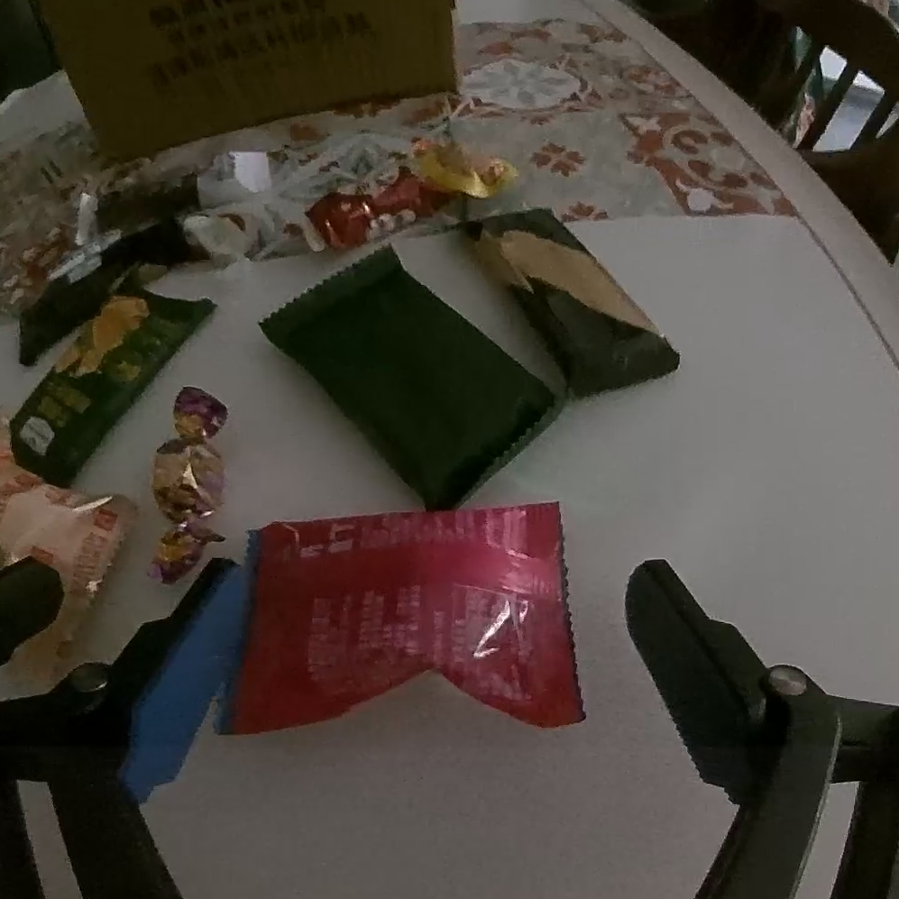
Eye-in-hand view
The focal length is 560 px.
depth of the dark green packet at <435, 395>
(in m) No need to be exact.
Maybe 0.15 metres.
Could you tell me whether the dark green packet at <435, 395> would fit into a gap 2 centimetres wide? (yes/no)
no
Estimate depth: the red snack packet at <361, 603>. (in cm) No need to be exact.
11 centimetres or so.
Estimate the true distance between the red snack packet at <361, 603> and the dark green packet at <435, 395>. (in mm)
Straight line: 65 millimetres.
